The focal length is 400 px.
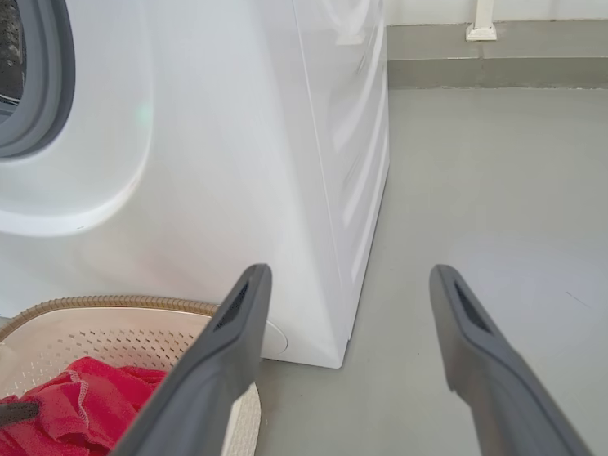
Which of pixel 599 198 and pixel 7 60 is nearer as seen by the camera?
pixel 7 60

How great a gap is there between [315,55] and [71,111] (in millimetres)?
176

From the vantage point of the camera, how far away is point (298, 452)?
15.82 inches

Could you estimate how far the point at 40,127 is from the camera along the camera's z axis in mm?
303

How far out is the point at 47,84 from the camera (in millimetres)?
271

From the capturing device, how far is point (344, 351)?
0.423 meters

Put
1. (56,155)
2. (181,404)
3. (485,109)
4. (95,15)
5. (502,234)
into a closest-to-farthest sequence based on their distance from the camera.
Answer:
(181,404), (95,15), (56,155), (502,234), (485,109)

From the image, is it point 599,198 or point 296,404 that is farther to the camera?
point 599,198

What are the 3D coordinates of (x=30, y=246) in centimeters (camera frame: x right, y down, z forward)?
(-26.8, 1.8, 40.9)

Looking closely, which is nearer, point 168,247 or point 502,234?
point 168,247

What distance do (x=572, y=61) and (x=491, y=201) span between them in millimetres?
415

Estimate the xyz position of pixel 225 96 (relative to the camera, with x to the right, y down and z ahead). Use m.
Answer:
(-0.042, -0.072, 0.218)

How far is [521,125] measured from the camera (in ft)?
2.353

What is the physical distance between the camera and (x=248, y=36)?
0.622 feet

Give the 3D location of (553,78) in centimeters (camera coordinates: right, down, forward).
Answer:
(51.9, -31.3, 78.0)

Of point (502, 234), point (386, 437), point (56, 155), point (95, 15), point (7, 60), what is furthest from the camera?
point (502, 234)

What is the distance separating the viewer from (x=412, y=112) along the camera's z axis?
0.800 m

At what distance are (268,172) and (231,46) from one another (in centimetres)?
7.8

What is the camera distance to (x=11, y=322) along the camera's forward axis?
42.0 centimetres

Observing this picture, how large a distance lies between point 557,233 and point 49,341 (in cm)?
63.6

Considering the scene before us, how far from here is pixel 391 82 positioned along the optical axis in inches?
34.49

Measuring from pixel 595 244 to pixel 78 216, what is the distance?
60.3 centimetres

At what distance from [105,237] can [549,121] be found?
75.3 cm
